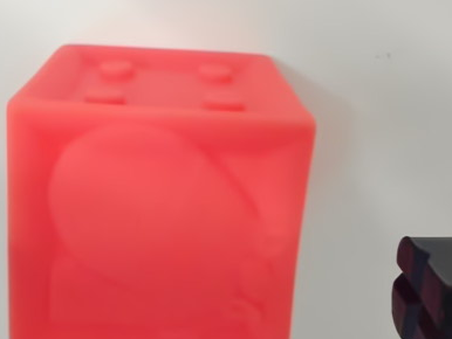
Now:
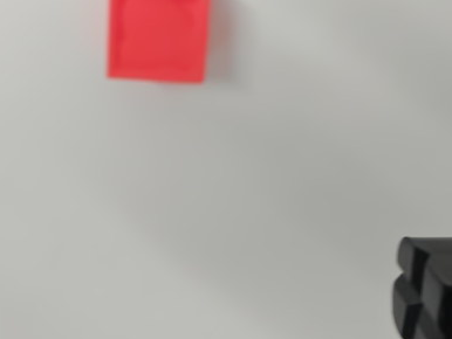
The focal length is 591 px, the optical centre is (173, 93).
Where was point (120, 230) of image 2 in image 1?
out of view
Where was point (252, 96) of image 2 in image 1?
[368, 306]
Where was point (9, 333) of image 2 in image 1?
out of view
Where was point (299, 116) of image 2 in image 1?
out of view
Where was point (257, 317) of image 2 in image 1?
out of view
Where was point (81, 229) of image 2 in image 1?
out of view
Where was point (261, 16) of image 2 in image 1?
[399, 139]
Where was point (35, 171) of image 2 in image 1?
out of view
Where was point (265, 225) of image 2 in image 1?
out of view
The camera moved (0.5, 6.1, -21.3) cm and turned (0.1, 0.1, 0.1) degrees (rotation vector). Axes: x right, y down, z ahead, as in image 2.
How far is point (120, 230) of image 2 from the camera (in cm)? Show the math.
Match in image 1: out of view, so can't triangulate
Estimated depth ≈ 41.3 cm
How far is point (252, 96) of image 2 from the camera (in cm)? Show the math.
Match in image 1: (368, 306)
Lens distortion: small
Without the rotation = (368, 306) rotated by (-0.1, -0.1, -0.1) degrees = (367, 307)
Disparity in y = 307 - 96 = 211 px
Pixels from centre = 307 - 93 = 214 px
Depth = (focal length * move down - pixels from centre * move ahead) / disparity = (591 * 6.1 - 214 * (-21.3)) / 211 = (3605.1 - (-4558.2)) / 211 = 8163.3 / 211 = 38.7 cm
